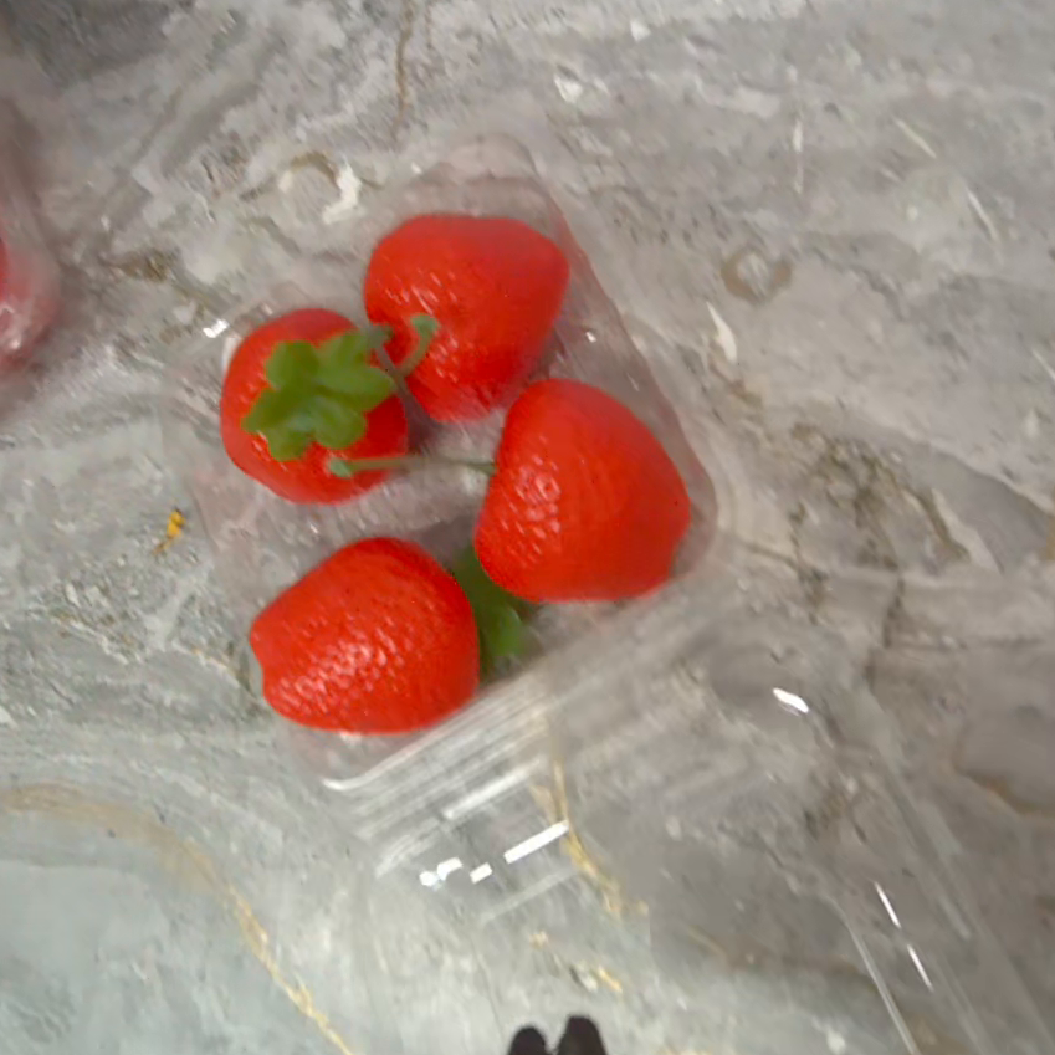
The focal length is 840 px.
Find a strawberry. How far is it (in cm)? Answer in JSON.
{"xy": [364, 640], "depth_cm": 16.0}
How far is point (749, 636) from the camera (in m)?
0.17
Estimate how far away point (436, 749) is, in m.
0.19
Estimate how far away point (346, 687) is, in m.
0.16
